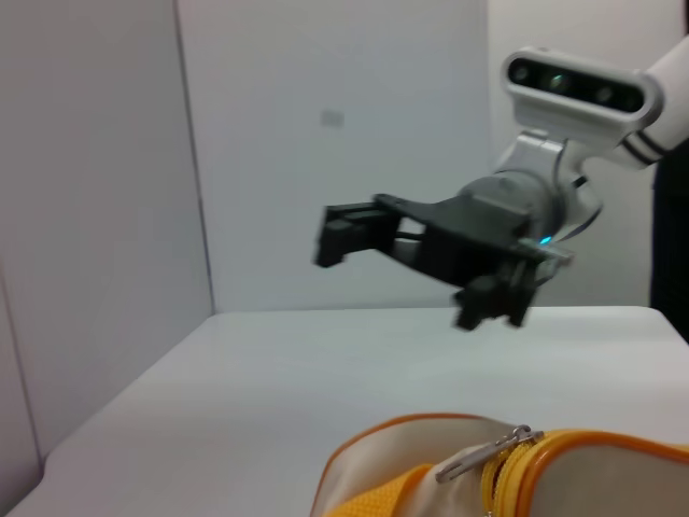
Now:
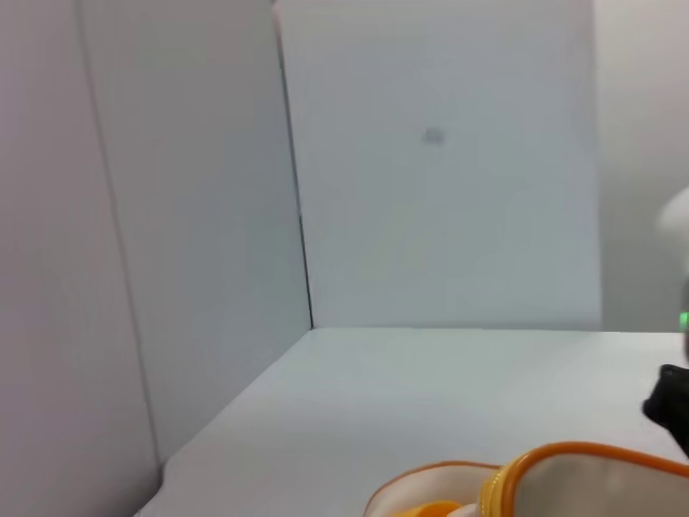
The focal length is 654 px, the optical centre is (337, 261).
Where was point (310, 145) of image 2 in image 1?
[206, 127]
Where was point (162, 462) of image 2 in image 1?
[43, 456]
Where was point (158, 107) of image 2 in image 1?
[31, 81]
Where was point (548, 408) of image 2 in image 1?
[438, 383]
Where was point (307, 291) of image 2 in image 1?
[207, 277]
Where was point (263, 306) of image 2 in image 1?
[157, 292]
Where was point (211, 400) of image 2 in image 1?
[99, 390]
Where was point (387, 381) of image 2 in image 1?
[285, 364]
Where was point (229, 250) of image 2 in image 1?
[118, 234]
